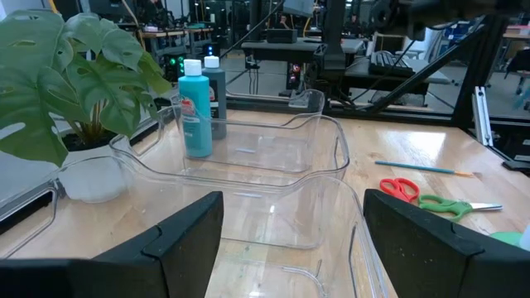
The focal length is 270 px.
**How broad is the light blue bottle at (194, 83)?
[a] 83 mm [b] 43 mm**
b

